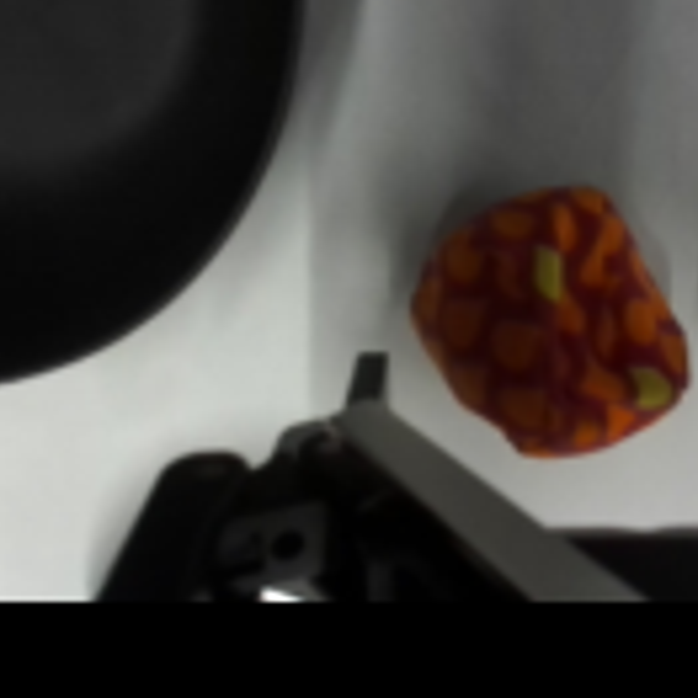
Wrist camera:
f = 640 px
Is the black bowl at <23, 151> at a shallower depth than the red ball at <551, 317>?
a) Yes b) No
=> b
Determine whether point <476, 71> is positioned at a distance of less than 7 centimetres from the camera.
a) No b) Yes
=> a
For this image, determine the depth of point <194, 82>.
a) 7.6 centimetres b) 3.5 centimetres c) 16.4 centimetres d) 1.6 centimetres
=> c
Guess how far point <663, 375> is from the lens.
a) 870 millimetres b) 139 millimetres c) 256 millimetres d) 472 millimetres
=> b
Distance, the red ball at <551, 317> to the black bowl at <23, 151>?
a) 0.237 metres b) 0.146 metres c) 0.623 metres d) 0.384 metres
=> b
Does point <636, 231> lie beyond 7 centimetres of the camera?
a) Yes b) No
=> a
